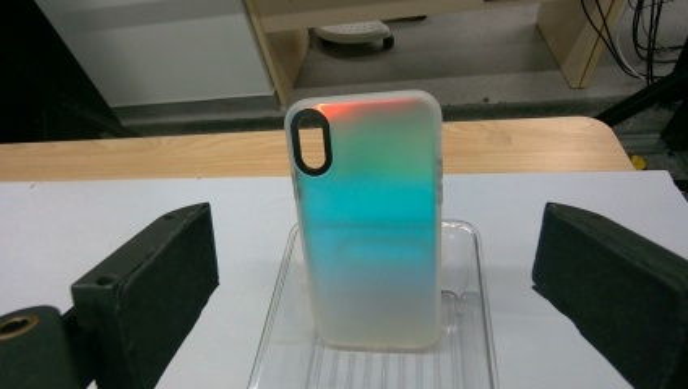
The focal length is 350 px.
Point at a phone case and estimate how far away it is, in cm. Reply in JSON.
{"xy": [369, 196], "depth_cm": 17.5}
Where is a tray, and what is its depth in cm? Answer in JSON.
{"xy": [297, 363], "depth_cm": 21.8}
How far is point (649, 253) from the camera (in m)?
0.066
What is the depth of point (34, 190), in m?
0.386
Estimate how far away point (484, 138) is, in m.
0.350
